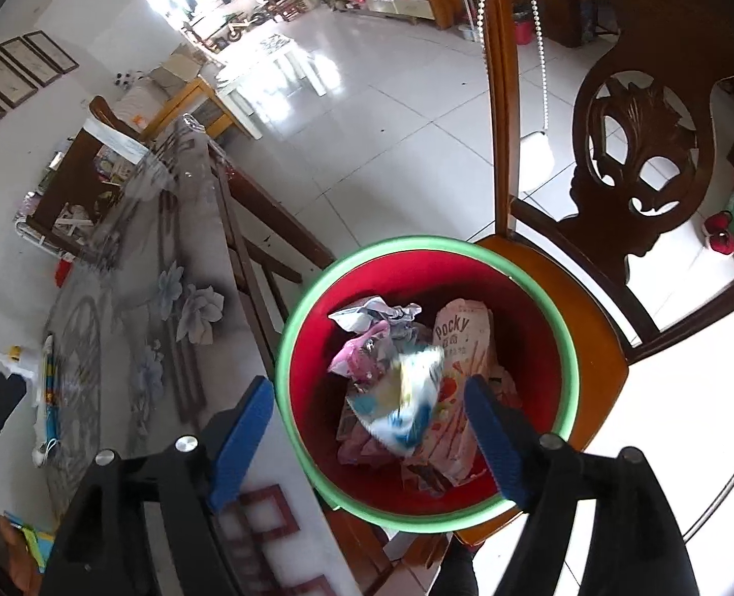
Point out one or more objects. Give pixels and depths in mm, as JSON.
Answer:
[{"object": "chair seat", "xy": [595, 330], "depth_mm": 392}, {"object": "blue-and-white wrapper", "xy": [407, 396], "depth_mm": 234}, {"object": "worktop", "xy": [168, 335], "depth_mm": 249}, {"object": "red bin", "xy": [539, 304], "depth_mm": 225}]

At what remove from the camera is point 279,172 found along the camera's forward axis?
1484 millimetres

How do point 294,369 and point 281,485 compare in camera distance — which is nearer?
point 281,485

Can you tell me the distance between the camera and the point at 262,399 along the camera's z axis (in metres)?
0.099

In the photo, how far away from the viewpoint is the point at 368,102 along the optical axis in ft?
4.745

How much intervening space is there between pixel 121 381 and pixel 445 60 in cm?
197.5

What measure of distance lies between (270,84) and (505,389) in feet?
9.096

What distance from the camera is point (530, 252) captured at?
18.86 inches

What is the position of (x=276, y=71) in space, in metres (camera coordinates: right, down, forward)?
(-0.791, -1.975, 2.117)

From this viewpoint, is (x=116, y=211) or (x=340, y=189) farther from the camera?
(x=340, y=189)

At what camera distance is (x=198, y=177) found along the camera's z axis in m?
0.359

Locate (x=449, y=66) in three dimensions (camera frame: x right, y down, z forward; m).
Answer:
(0.454, -1.288, 1.343)

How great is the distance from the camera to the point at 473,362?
0.257 metres

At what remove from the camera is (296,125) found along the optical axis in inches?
63.77

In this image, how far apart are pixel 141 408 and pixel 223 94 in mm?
1850

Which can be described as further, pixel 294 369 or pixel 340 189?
pixel 340 189

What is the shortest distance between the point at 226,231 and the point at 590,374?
1.753ft

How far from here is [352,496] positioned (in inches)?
7.79
